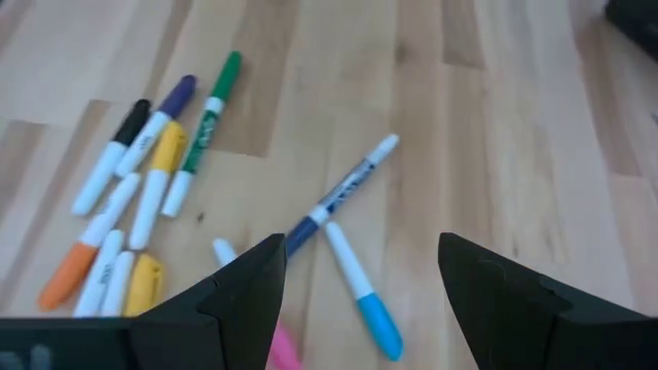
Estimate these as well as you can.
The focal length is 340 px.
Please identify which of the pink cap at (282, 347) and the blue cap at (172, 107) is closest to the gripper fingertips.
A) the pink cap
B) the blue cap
A)
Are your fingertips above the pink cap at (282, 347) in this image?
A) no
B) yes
B)
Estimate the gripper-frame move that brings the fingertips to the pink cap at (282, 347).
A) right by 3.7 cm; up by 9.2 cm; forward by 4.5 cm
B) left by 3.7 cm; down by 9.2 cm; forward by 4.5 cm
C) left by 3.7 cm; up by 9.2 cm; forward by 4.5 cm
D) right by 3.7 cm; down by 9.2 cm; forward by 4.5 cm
B)
